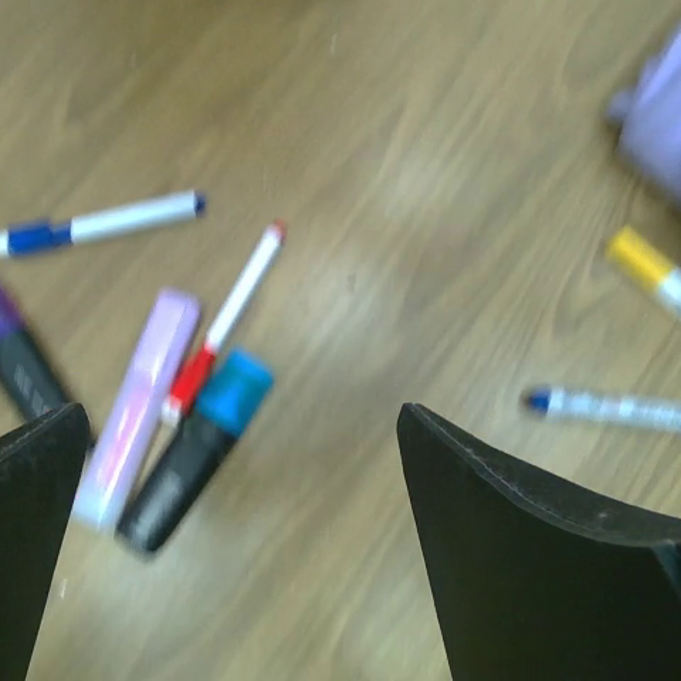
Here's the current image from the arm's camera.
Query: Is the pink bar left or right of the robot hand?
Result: left
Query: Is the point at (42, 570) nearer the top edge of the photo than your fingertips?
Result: no
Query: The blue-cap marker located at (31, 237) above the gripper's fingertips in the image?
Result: yes
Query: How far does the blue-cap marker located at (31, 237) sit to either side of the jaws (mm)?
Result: 116 millimeters left
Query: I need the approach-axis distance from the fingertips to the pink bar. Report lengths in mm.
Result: 54 millimeters
